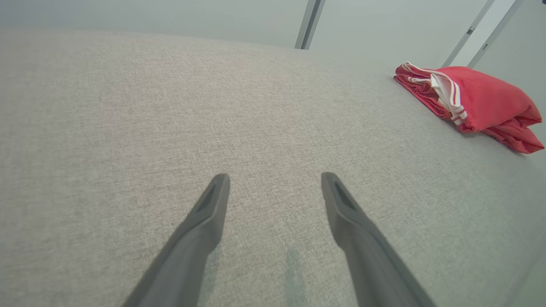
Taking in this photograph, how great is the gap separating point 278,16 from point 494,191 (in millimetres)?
656

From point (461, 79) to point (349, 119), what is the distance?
266 millimetres

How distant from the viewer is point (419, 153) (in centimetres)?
25.5

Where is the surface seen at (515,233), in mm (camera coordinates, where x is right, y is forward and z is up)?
(259, 231, -86)

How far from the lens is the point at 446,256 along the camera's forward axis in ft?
0.577

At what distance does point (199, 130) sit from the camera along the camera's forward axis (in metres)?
0.178

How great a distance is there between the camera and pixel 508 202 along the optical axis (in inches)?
10.27

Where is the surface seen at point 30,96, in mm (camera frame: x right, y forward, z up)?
(-177, 162, 41)

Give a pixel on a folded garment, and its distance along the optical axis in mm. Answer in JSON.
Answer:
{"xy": [473, 103], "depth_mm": 359}

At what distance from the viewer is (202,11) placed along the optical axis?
572 millimetres

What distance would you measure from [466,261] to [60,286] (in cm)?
26.5

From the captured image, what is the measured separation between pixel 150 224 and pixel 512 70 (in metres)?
1.606

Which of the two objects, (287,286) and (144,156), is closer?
(287,286)

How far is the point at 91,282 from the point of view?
10.1cm

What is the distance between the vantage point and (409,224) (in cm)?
18.1

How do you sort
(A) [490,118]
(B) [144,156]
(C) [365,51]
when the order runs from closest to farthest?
(B) [144,156] → (A) [490,118] → (C) [365,51]

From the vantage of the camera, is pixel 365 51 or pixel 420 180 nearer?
pixel 420 180

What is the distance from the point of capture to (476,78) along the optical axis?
36.8 cm
